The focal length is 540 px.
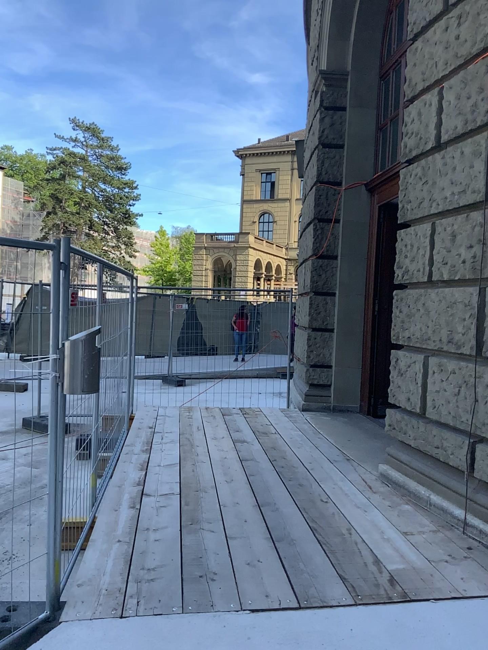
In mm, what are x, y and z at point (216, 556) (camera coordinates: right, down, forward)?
(-154, 1359, 3082)

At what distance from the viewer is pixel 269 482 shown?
435 cm

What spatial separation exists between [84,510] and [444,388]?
9.07 ft

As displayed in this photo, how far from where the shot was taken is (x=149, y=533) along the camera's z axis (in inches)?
133

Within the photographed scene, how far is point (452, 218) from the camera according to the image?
3.71m

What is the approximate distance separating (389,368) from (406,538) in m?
1.57

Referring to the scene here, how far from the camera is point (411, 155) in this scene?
445 cm

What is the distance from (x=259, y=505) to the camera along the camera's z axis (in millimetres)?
3871

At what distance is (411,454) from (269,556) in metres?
1.66

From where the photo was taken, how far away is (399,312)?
4.50 m

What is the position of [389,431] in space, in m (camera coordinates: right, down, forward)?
(1.22, 0.95, 4.52)

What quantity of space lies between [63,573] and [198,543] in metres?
0.77

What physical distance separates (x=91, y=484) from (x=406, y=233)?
311cm

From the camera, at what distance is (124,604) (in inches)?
103

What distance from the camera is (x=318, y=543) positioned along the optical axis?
3.27 m

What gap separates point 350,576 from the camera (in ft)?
9.47

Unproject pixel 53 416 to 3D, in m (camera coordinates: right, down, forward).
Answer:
(-0.89, 0.46, 2.54)

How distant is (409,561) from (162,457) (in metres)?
2.54
